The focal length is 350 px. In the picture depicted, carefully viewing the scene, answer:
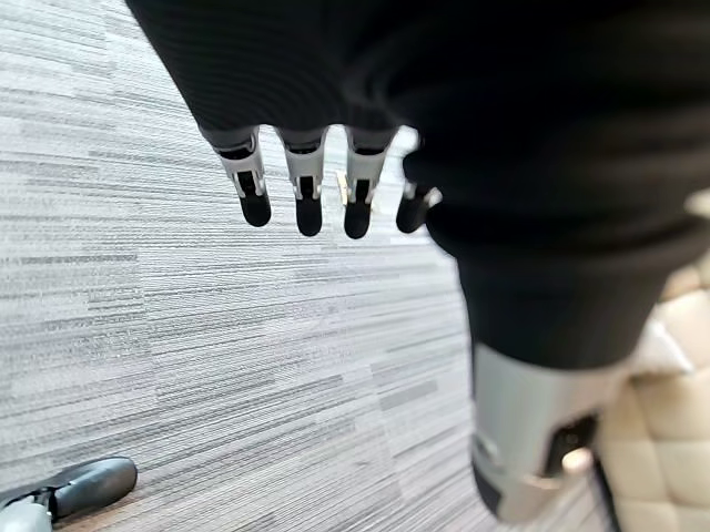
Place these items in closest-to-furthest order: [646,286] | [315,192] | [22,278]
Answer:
[646,286], [315,192], [22,278]

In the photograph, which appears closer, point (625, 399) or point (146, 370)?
point (146, 370)

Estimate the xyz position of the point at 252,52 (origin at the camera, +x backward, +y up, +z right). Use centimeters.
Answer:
(-6.2, 4.2, -1.9)

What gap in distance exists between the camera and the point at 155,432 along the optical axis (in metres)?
0.540

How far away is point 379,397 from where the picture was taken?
806 millimetres

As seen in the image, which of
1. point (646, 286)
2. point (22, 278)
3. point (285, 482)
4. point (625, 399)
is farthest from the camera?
point (625, 399)

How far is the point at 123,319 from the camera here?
550mm

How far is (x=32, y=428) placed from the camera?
45.8 cm

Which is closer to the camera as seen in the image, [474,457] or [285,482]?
[474,457]

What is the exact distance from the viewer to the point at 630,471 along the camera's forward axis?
1.126 m

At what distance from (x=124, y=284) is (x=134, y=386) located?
0.534 feet

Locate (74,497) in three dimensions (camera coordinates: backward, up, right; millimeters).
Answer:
(-446, -272, -369)

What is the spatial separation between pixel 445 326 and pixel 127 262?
78.1 cm

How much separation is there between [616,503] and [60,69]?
1.847 m

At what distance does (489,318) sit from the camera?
0.208 feet

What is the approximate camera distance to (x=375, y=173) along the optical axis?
132mm

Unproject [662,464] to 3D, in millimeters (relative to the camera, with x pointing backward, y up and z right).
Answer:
(-1063, -551, 928)

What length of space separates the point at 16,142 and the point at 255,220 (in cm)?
61.7

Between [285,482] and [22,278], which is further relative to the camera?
[285,482]

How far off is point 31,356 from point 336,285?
526mm

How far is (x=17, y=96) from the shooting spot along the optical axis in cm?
53.8

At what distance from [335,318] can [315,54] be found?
0.735m

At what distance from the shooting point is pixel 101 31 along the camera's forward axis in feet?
2.085
